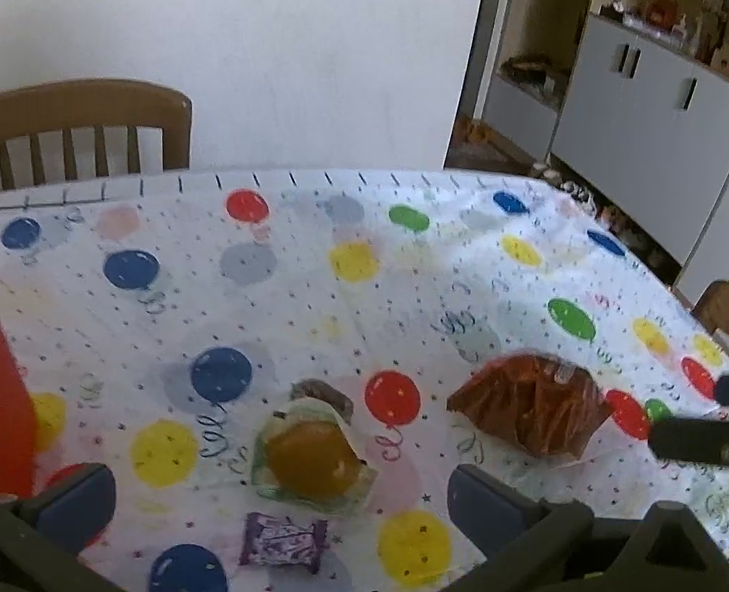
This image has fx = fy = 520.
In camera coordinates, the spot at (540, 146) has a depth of 256.8 centimeters.
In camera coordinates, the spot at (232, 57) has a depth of 99.0 centimeters.
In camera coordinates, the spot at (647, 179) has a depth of 197.1 centimeters.
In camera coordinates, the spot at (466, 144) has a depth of 278.9 centimeters.
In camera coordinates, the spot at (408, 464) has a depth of 27.8 centimeters.
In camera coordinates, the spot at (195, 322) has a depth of 33.3 centimeters.
